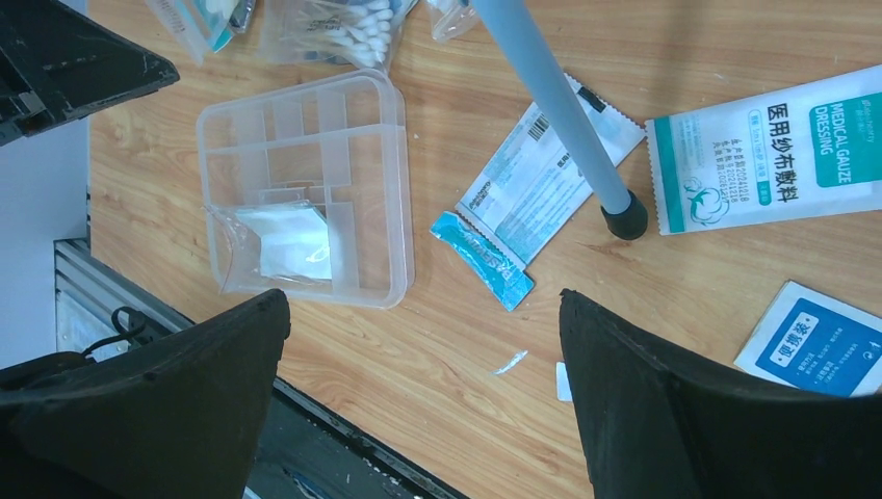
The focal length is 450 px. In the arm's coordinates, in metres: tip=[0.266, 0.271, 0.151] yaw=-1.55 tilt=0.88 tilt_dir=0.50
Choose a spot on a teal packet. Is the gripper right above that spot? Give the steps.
Teal packet: at (497, 270)
Where the gripper would land: (540, 252)
Error right in the picture ≈ -0.027 m
Error up in the picture ≈ -0.013 m
Picture right, in the arm's axes = (cos(yaw), sin(yaw)) = (cos(-1.55), sin(-1.55)) = (0.021, -1.000)
Picture up, in the arm's axes = (-sin(yaw), cos(yaw)) = (1.000, 0.021)
Move = error right · picture right + error up · picture up = -0.027 · (0.021, -1.000) + (-0.013) · (1.000, 0.021) = (-0.014, 0.027) m
New position = tip + move = (0.266, 0.271) + (-0.014, 0.027) = (0.252, 0.298) m
Distance to move = √((-0.014)² + 0.027²) = 0.030 m
Lined up (within 0.02 m)? 0.030 ≥ 0.02, so no
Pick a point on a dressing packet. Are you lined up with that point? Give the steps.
Dressing packet: at (763, 158)
Where the gripper would land: (540, 252)
Error right in the picture ≈ 0.105 m
Error up in the picture ≈ 0.050 m
Picture right, in the arm's axes = (cos(yaw), sin(yaw)) = (cos(-1.55), sin(-1.55)) = (0.021, -1.000)
Picture up, in the arm's axes = (-sin(yaw), cos(yaw)) = (1.000, 0.021)
Move = error right · picture right + error up · picture up = 0.105 · (0.021, -1.000) + 0.050 · (1.000, 0.021) = (0.052, -0.104) m
New position = tip + move = (0.266, 0.271) + (0.052, -0.104) = (0.318, 0.167) m
Distance to move = √(0.052² + (-0.104)²) = 0.116 m
Lined up (within 0.02 m)? 0.116 ≥ 0.02, so no
